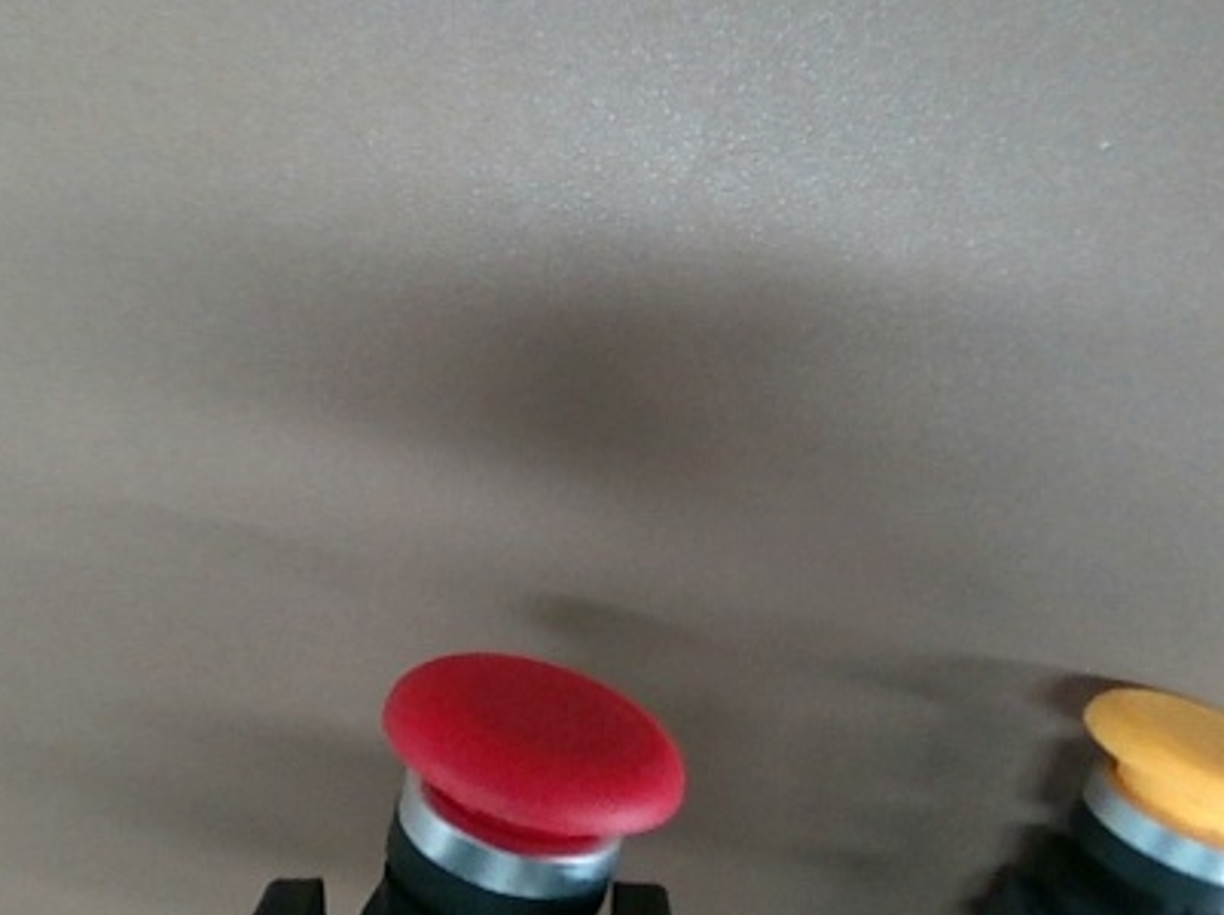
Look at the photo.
**teleop here, will the red-capped button near (x=532, y=751) fit between the pads at 20 millimeters open? True or false?**
false

**How far is the yellow-capped button near (x=1198, y=767) from the red-capped button near (x=532, y=751)? (in millimetres) A rough figure will do. Just the number.**
104

